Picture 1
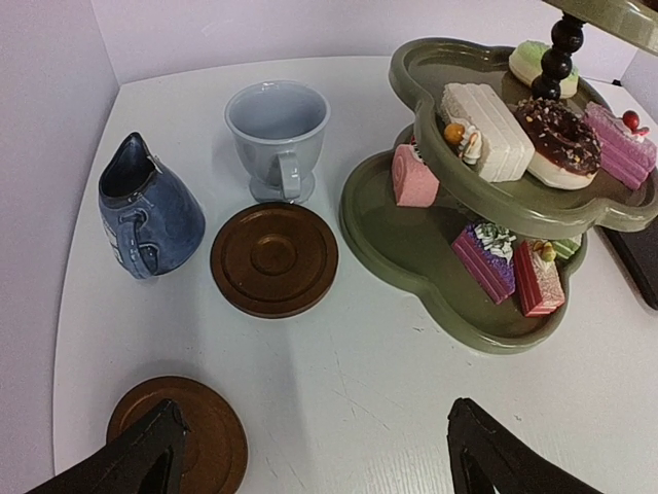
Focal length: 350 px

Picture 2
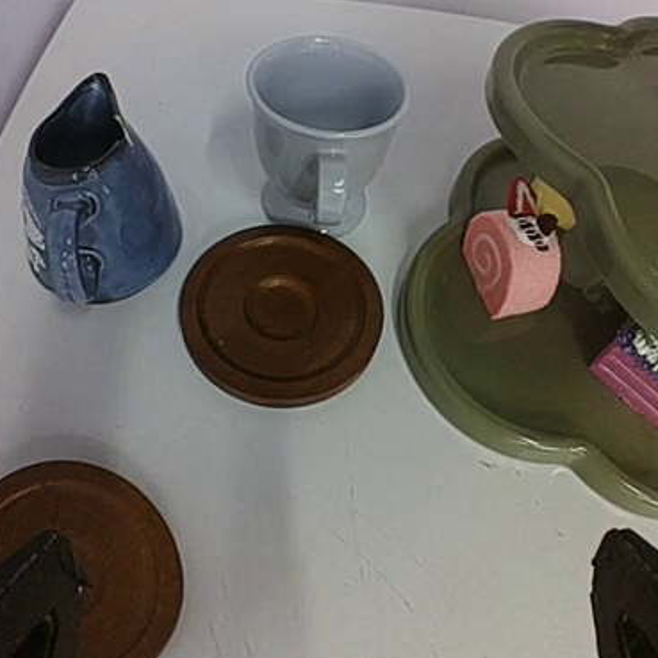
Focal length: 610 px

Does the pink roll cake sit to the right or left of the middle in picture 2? right
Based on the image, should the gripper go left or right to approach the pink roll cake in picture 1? right
